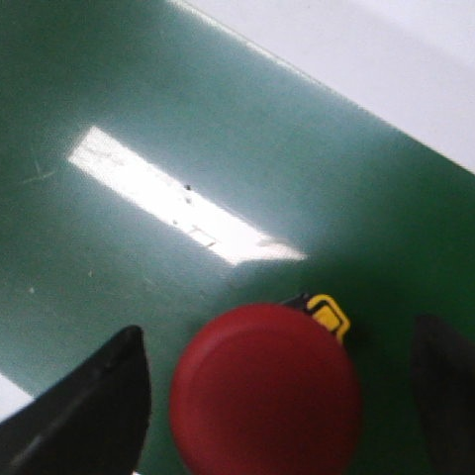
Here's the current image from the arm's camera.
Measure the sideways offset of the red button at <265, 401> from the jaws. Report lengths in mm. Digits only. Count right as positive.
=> -5
